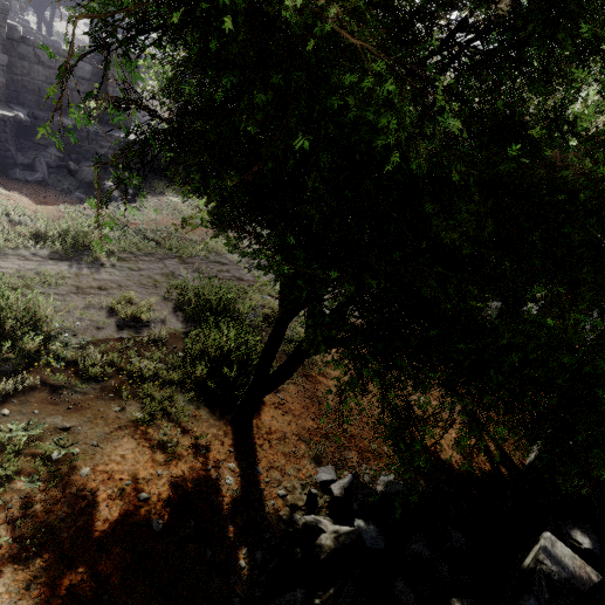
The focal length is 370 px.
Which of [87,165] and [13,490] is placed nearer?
[13,490]

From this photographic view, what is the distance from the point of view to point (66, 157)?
12.9 metres

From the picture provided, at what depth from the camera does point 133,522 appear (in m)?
4.20

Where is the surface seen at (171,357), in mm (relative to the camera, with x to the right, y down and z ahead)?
(-2459, 1042, 6963)

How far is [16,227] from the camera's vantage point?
8622mm

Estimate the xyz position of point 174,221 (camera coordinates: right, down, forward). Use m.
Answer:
(-4.60, -2.86, 13.55)

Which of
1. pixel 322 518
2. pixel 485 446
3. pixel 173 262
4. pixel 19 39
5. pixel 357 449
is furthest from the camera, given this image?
pixel 19 39

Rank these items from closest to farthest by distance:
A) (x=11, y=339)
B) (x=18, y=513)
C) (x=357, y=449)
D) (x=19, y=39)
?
(x=18, y=513), (x=11, y=339), (x=357, y=449), (x=19, y=39)

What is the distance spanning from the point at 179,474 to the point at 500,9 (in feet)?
19.2

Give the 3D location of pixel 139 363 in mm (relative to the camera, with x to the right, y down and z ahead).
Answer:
(-2858, 1079, 6525)

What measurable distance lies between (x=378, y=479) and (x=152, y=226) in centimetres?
1006

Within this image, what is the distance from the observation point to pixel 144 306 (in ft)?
26.3

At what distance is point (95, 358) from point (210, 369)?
191 centimetres

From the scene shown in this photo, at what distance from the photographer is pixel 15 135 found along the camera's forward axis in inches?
483

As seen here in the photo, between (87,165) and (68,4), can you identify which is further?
(68,4)

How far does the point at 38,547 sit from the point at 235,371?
385cm

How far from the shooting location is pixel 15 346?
18.6 ft

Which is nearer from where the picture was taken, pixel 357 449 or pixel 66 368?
pixel 66 368

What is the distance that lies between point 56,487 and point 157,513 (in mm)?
1160

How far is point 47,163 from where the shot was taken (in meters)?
12.1

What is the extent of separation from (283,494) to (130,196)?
39.8 feet

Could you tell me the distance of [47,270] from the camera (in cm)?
765

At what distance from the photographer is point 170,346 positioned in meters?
7.26
